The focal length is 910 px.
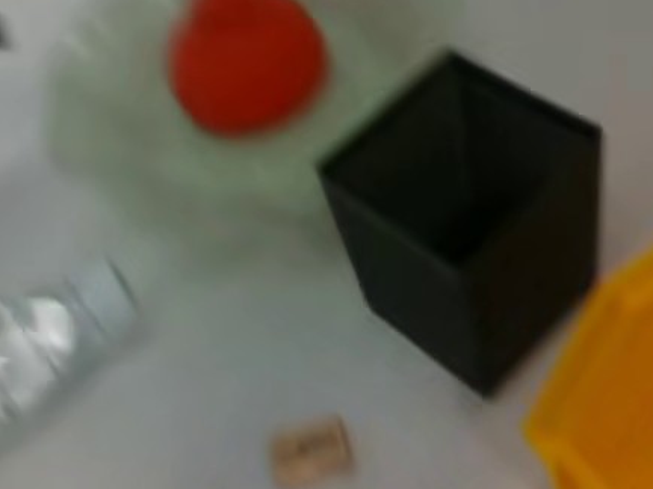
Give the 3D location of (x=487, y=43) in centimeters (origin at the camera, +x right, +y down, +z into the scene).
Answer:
(8.9, -11.2, 50.6)

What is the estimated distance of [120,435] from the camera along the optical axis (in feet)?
1.355

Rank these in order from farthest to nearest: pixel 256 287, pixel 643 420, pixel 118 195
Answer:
pixel 118 195 → pixel 256 287 → pixel 643 420

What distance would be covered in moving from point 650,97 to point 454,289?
0.202 metres

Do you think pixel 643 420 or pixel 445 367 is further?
pixel 445 367

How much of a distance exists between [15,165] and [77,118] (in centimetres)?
8.2

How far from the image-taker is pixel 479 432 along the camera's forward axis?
372mm

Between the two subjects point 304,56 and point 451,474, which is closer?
point 451,474

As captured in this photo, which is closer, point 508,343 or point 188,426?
point 508,343

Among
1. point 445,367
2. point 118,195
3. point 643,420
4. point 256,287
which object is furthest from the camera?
point 118,195

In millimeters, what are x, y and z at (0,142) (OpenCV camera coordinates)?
(-204, -64, 569)

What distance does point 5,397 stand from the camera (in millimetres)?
411

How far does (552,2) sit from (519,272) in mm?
249

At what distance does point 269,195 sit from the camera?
1.557 ft

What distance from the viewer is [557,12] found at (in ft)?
1.665

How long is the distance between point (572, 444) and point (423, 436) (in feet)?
0.280

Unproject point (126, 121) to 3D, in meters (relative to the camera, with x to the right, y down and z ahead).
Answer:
(-0.112, -0.069, 0.506)

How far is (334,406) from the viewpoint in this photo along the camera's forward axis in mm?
395

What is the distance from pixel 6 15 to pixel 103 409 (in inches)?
13.99

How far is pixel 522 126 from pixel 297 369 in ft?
0.499

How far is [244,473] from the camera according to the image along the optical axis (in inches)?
15.20

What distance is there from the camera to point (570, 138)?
31.6 cm

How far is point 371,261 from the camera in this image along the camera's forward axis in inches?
14.09
